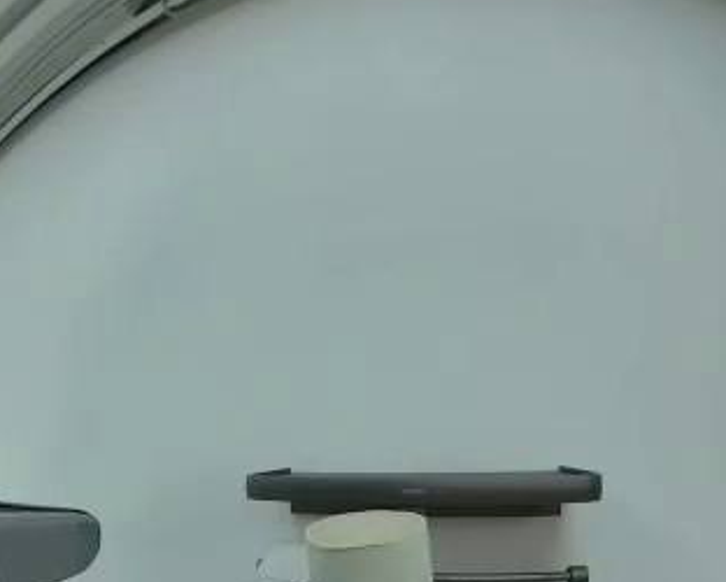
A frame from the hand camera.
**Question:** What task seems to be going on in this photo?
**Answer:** It isn't clear, but the camera is facing a pale cup-like object near a dark bar on a plain pale surface.

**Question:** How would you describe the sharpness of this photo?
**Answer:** Soft and slightly blurry

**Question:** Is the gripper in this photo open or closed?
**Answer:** Can't tell; its fingers aren't clearly visible

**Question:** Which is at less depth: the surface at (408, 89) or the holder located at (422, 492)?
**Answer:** The nearer one is the holder located at (422, 492).

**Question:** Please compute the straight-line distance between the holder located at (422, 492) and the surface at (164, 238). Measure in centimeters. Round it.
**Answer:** Straight line: 62 cm.

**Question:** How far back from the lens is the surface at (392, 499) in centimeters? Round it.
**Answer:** It's roughly 23 cm from the lens.

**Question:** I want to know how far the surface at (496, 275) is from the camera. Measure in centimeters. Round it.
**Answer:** Somewhere near 44 cm.

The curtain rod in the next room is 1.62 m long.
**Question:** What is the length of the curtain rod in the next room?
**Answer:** 1.62 m

